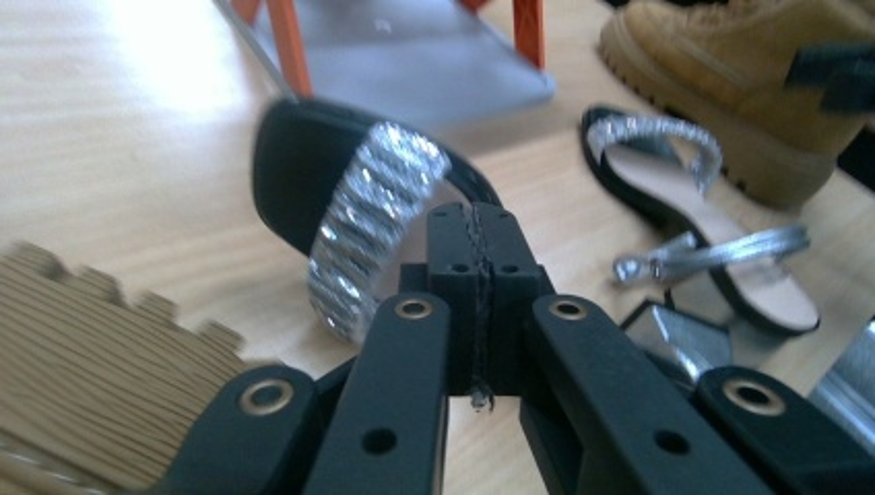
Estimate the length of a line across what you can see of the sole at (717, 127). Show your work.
Actual span ≈ 25.2 cm
Endpoints: (601, 50), (814, 192)
Span in pixels = sqrt((814 - 601)^2 + (192 - 50)^2) = 256 px
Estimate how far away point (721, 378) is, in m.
0.061
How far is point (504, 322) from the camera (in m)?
0.086
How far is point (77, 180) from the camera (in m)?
0.232
